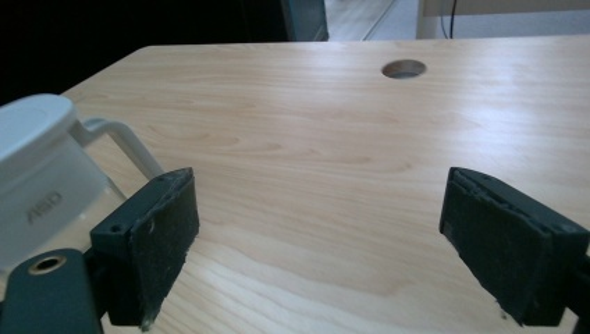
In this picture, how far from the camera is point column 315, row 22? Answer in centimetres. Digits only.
181.4

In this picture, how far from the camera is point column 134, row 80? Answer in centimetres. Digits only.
50.4

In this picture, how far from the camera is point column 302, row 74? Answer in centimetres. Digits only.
39.4

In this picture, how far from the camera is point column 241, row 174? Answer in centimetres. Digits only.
26.9

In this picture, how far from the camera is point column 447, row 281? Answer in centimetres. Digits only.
16.7

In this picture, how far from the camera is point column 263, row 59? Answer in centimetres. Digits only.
45.8

